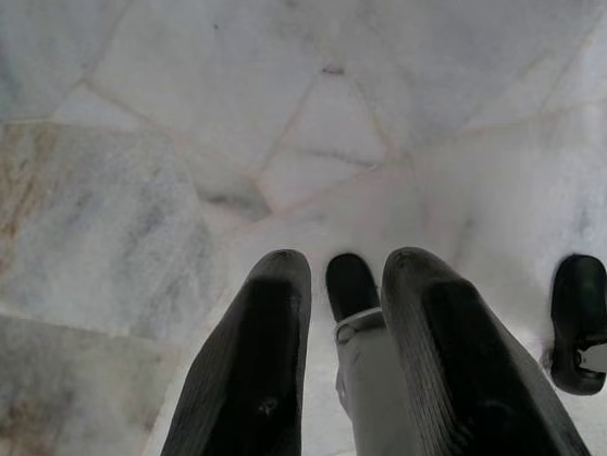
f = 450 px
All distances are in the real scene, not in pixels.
- the spot at [569, 85] / the spot at [594, 319] distance: 34.0 cm.
- range to the spot at [594, 319]: 60.2 cm.
- the spot at [569, 85] distance from lens: 63.6 cm.
- the spot at [127, 355] depth from viewpoint: 71.8 cm.
- estimated depth of the spot at [454, 174]: 65.2 cm.
- the spot at [93, 85] camera range: 72.4 cm.
- the spot at [308, 197] camera range: 67.8 cm.
- measured depth of the spot at [127, 422]: 71.9 cm.
